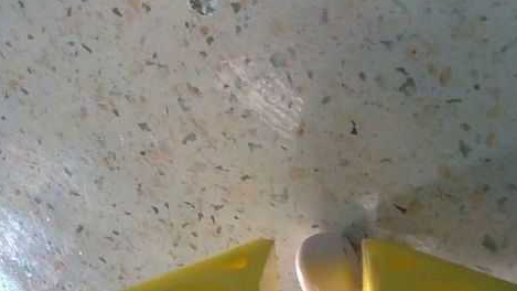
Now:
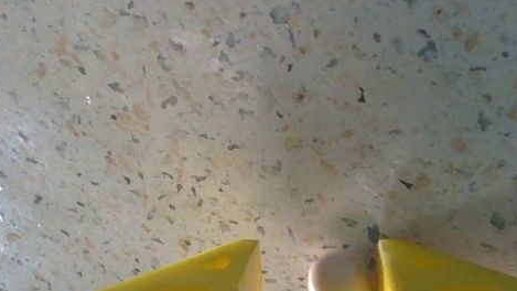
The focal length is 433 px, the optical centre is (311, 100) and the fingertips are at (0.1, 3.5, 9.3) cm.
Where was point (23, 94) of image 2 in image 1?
[68, 134]
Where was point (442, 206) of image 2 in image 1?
[436, 230]
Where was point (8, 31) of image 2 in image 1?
[56, 81]
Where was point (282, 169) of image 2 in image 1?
[289, 197]
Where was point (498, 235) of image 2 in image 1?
[492, 257]
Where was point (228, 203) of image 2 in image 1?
[244, 229]
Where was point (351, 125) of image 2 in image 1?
[346, 155]
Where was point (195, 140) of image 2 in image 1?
[212, 172]
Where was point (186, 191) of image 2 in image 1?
[206, 219]
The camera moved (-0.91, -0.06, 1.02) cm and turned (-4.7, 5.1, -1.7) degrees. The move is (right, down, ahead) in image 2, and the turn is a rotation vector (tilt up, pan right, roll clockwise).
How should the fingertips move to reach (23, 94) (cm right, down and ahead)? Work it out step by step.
In image 1: (68, 134)
Lens distortion: small
Corrected for the turn = (68, 134) rotated by (4.7, -5.1, 1.7) degrees = (15, 91)
Shift in x = 15 - 23 = -8 px, too small to triangulate
Depth by eye ≈ 10.7 cm
Right of the camera = (x - centre x) * depth / focal length = (23 - 311) * 10.7 / 433 = -7.1 cm
Down from the camera = (y - centre y) * depth / focal length = (94 - 100) * 10.7 / 433 = -0.1 cm
From the fingertips = (right, down, depth) - fingertips = (-7.1, -0.1, 10.7) - (0.1, 3.5, 9.3) = (-7.2, -3.6, 1.4) cm
Between the fingers? no
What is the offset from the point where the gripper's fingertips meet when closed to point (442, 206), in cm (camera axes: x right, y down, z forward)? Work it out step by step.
In image 1: (436, 230)
Lens distortion: small
Corrected for the turn = (436, 230) rotated by (4.7, -5.1, 1.7) degrees = (390, 193)
Shift in x = 390 - 442 = -52 px
Pixels from centre = 390 - 311 = 79 px
Depth = (focal length * move right - pixels from centre * move ahead) / shift = (433 * (-0.91) - 79 * 1.02) / (-52) = (-394.03 - 80.58) / (-52) = -474.61 / (-52) = 9.1 cm
Right of the camera = (x - centre x) * depth / focal length = (442 - 311) * 9.1 / 433 = 2.8 cm
Down from the camera = (y - centre y) * depth / focal length = (206 - 100) * 9.1 / 433 = 2.2 cm
From the fingertips = (right, down, depth) - fingertips = (2.8, 2.2, 9.1) - (0.1, 3.5, 9.3) = (2.7, -1.3, -0.2) cm
Between the fingers? maybe
